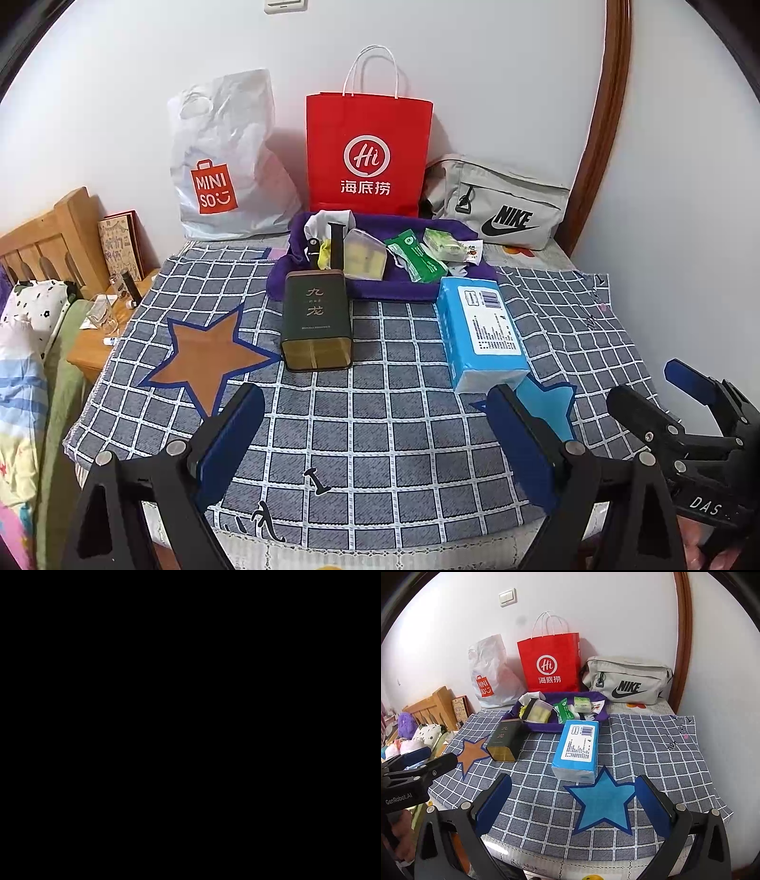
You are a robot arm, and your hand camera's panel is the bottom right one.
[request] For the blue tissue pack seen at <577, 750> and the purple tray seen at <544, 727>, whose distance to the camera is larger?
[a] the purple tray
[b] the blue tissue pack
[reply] [a]
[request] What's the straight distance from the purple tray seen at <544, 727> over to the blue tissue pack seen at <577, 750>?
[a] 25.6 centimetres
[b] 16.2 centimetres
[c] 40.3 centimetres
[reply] [b]
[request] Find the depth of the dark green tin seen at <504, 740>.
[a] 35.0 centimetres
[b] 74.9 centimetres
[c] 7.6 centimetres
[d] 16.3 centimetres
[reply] [a]
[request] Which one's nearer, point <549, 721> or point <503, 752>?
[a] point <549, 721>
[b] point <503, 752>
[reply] [b]
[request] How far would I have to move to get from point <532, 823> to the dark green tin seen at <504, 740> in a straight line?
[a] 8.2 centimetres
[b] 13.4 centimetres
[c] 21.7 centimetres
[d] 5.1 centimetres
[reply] [c]
